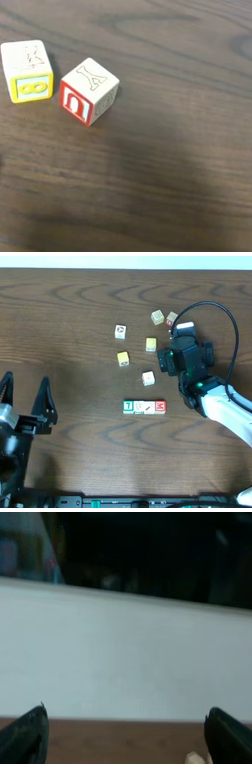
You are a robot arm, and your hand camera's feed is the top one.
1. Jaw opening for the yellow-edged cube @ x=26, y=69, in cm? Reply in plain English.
The breadth of the yellow-edged cube @ x=26, y=69 is about 3.1 centimeters.
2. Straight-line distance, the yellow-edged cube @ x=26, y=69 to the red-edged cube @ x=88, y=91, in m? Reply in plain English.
The direct distance between the yellow-edged cube @ x=26, y=69 and the red-edged cube @ x=88, y=91 works out to 0.044 meters.
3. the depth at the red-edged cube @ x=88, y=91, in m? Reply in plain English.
Looking through the camera, the red-edged cube @ x=88, y=91 is about 0.205 meters away.
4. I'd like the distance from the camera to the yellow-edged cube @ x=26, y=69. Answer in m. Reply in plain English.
Looking through the camera, the yellow-edged cube @ x=26, y=69 is about 0.203 meters away.
